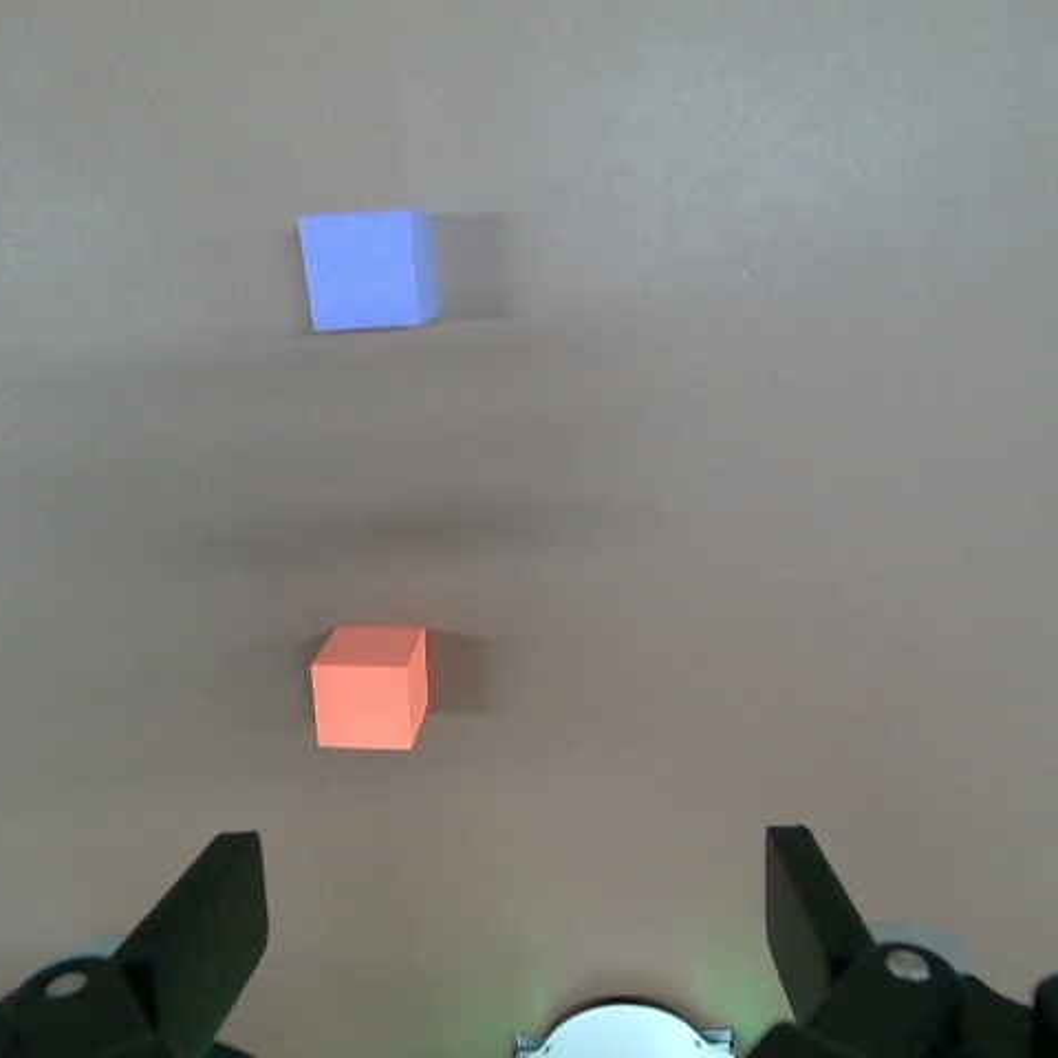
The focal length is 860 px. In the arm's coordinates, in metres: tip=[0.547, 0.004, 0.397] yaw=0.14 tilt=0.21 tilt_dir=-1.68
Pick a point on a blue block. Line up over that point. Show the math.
Blue block: at (369, 263)
Going straight down, the gripper lands at: (580, 428)
Offset right in the picture ≈ -0.109 m
Offset up in the picture ≈ 0.103 m
Picture right, in the arm's axes = (cos(yaw), sin(yaw)) = (cos(0.14), sin(0.14)) = (0.990, 0.140)
Picture up, in the arm's axes = (-sin(yaw), cos(yaw)) = (-0.140, 0.990)
Move = offset right × picture right + offset up × picture up = -0.109 × (0.990, 0.140) + 0.103 × (-0.140, 0.990) = (-0.122, 0.087) m
New position = tip + move = (0.547, 0.004) + (-0.122, 0.087) = (0.425, 0.091) m
Length of the move = √((-0.122)² + 0.087²) = 0.150 m
Already lined up (within 0.02 m)? 0.150 ≥ 0.02, so no
